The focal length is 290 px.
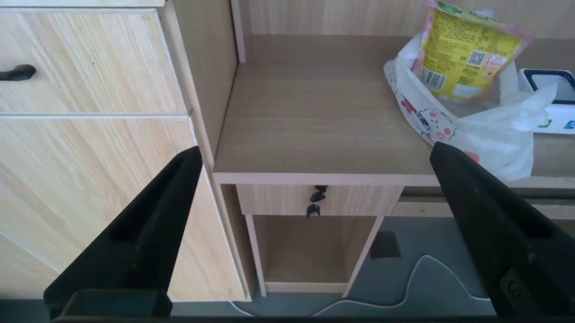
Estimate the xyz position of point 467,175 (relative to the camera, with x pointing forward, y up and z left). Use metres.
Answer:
(0.105, -0.001, -0.064)

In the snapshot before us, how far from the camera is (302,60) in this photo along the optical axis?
0.674m

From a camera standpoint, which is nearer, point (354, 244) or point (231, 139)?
point (231, 139)

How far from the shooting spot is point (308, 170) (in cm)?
48.6

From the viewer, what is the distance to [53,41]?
0.308 metres

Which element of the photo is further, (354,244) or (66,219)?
(354,244)

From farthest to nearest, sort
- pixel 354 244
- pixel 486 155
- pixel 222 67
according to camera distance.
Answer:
pixel 354 244 > pixel 222 67 > pixel 486 155

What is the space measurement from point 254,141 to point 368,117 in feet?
0.720

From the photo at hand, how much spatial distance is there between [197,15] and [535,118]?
1.502ft

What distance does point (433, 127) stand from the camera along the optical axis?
0.480m

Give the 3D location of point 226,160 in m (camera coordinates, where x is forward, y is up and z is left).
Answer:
(0.486, 0.020, 0.097)

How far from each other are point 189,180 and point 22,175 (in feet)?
1.609

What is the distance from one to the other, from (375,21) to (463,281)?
0.894 meters

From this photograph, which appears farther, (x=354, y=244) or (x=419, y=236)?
(x=419, y=236)

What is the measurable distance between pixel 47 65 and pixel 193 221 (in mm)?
324

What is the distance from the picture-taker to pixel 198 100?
387mm

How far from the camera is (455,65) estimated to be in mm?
538

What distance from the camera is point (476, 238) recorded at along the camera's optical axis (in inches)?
3.83

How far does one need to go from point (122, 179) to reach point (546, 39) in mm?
1052

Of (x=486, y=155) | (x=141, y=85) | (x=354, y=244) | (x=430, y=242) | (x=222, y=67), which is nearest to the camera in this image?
(x=141, y=85)

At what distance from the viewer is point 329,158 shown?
0.503m

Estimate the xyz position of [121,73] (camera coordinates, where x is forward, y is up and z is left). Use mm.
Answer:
(337, 114, 187)

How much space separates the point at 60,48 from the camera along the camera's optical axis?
31.4 cm
